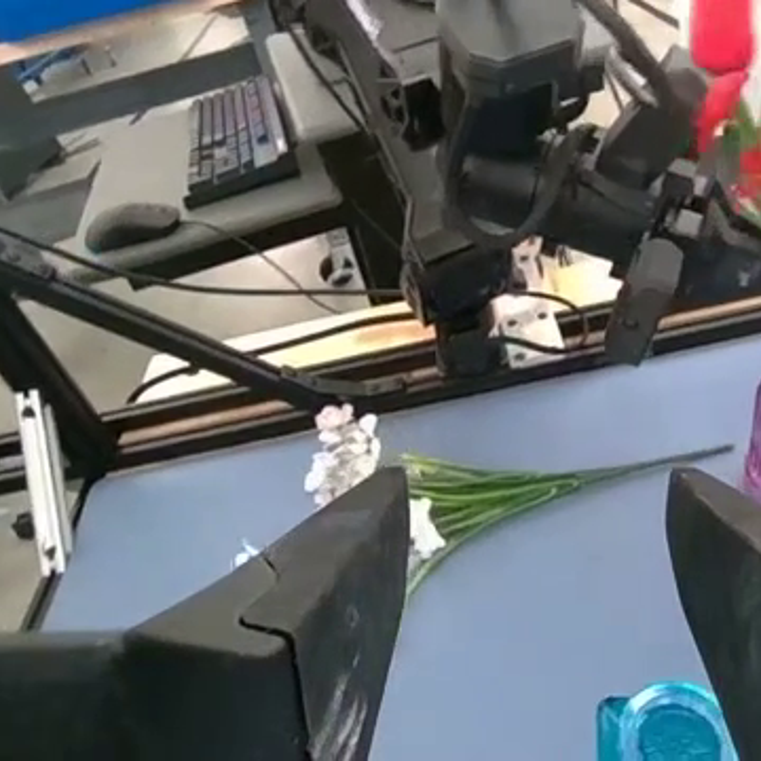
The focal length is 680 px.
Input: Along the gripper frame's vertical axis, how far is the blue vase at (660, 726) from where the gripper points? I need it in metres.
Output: It's 0.172 metres down.
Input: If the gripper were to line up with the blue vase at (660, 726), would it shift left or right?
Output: Looks like right.
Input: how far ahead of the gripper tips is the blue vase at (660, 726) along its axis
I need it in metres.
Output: 0.114 metres.
